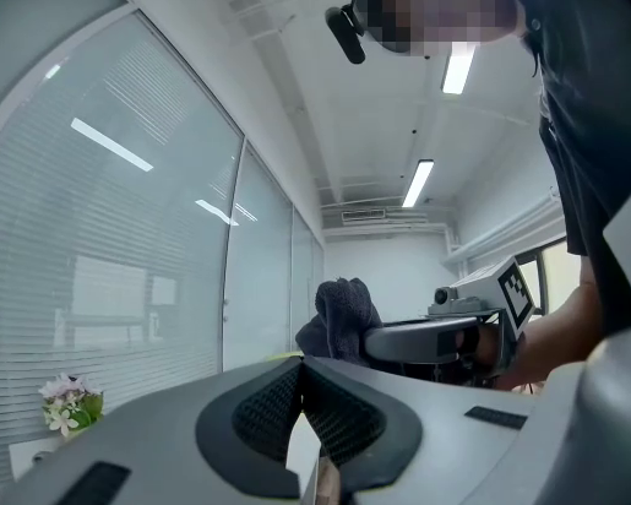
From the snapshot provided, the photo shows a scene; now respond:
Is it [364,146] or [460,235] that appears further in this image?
[460,235]

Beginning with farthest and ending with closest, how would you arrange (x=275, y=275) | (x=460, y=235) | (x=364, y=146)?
(x=460, y=235), (x=364, y=146), (x=275, y=275)

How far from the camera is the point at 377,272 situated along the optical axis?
3527mm

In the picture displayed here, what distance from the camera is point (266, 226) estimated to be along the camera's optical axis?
1.472 m

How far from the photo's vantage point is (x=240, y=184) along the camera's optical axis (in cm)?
116.1

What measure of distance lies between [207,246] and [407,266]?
3.530m

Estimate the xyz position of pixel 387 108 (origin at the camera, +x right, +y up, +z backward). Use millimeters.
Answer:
(902, 1770, -1931)

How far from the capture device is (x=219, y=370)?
787 mm

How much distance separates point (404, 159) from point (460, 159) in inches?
33.72

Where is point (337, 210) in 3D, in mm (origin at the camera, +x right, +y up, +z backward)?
(462, 881, -3835)

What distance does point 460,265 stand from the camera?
320.0cm

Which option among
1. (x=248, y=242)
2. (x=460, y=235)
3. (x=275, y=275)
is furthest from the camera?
(x=460, y=235)

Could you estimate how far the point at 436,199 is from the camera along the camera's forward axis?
3280 millimetres

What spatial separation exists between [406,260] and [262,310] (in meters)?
3.121

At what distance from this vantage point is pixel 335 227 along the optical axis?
379.4cm

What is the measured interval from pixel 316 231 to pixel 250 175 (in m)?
1.970

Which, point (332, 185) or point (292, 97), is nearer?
point (292, 97)

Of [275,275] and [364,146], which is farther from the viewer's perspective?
[364,146]

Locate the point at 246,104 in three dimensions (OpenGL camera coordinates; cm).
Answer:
(-52.9, 121.2, -124.2)

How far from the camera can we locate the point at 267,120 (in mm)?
1590

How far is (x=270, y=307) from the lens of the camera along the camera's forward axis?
1402 mm

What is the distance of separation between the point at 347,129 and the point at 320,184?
1.217 metres

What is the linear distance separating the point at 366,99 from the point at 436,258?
3039mm
